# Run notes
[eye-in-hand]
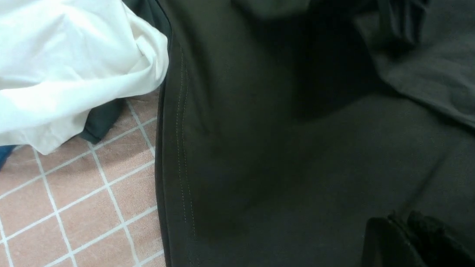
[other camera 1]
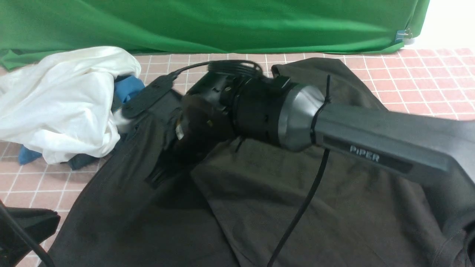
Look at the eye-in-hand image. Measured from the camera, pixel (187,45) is 0.40 m away.
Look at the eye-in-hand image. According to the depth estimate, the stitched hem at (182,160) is 0.34 m from the camera.
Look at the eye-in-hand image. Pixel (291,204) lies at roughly 0.32 m from the camera.
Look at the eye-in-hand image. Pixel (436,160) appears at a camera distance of 0.33 m.
